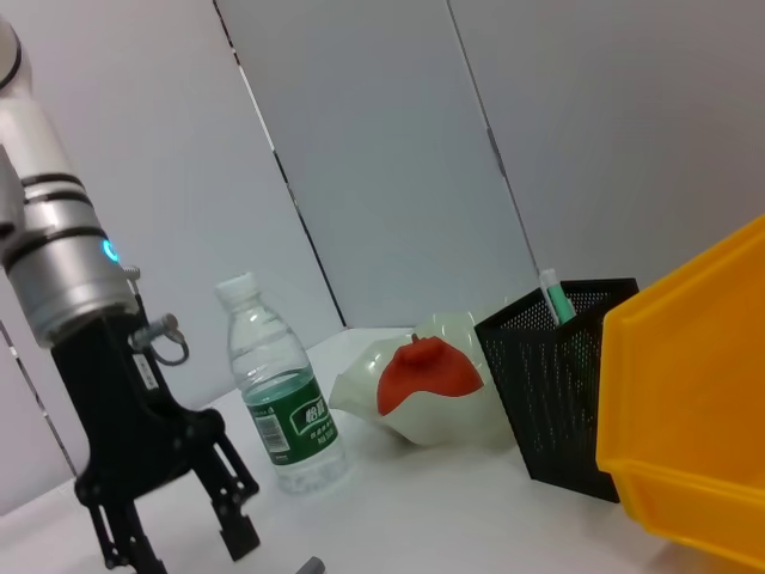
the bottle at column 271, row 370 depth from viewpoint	559 mm.
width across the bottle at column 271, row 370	57 mm.
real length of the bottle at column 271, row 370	179 mm.
